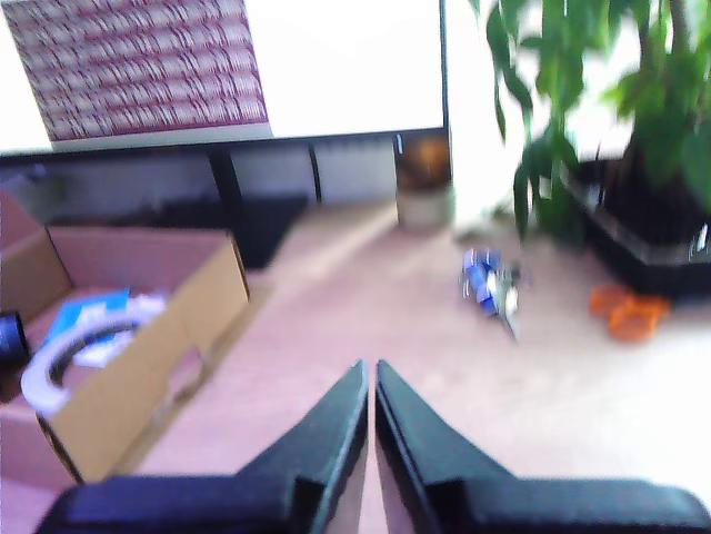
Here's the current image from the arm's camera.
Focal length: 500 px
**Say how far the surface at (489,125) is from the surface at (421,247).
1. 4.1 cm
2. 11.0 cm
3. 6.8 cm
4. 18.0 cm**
4

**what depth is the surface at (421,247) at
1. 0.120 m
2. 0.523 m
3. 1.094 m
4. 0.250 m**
2

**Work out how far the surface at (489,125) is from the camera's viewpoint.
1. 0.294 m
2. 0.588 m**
2

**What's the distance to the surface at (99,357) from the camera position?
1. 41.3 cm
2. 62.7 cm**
1

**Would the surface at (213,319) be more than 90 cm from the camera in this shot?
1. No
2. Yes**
1

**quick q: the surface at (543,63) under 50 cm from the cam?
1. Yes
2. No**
1

